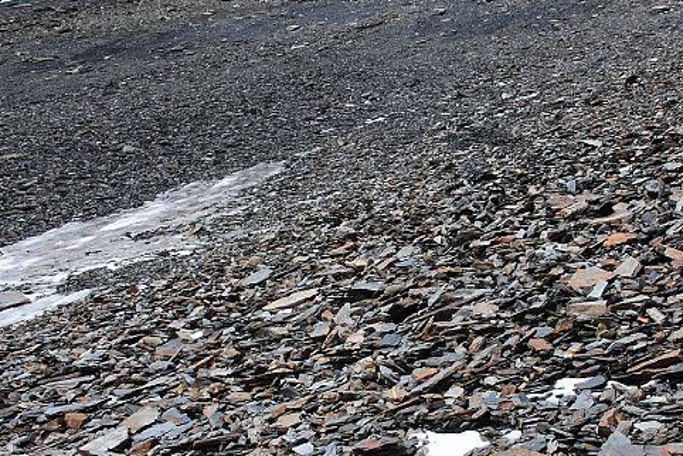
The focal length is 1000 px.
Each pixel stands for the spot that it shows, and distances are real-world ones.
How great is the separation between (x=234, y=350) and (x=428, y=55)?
16.2 m

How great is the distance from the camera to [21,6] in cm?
3597

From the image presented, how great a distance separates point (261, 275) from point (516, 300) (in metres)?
3.58

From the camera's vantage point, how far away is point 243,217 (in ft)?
49.5

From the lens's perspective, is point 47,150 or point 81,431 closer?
point 81,431

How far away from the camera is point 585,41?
2152 centimetres

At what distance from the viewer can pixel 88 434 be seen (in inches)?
320

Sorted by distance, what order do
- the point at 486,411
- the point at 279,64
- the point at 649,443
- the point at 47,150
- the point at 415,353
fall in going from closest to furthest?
the point at 649,443
the point at 486,411
the point at 415,353
the point at 47,150
the point at 279,64

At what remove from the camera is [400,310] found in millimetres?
8821

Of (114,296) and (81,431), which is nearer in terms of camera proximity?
(81,431)

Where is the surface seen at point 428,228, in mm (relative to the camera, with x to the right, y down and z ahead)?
(952, 19, 10846)

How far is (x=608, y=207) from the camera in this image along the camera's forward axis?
9948 mm

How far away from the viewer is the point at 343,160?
1701 centimetres

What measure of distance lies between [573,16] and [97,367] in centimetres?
1843

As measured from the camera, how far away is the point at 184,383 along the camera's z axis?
28.3 ft

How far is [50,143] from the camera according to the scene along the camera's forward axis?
2165 centimetres

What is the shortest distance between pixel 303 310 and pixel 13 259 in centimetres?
805

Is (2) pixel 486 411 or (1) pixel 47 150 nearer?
(2) pixel 486 411

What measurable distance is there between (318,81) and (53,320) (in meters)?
12.8

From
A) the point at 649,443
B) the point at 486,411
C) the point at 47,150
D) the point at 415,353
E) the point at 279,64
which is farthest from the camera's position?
the point at 279,64

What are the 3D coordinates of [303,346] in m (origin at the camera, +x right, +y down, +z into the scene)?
(-0.32, 1.04, 8.74)

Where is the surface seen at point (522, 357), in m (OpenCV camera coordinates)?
(1.35, 0.97, 7.34)

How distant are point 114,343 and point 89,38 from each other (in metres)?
22.3
